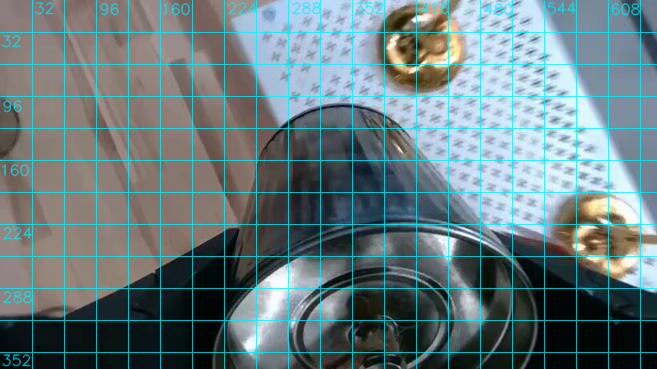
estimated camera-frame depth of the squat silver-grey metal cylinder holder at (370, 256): 7 cm
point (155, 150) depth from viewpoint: 38 cm
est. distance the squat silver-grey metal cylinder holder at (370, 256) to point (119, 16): 46 cm
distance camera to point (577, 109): 26 cm
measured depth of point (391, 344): 8 cm
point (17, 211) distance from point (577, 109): 55 cm
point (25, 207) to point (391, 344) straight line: 45 cm
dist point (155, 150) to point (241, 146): 10 cm
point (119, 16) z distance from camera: 39 cm
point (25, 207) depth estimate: 36 cm
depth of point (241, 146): 39 cm
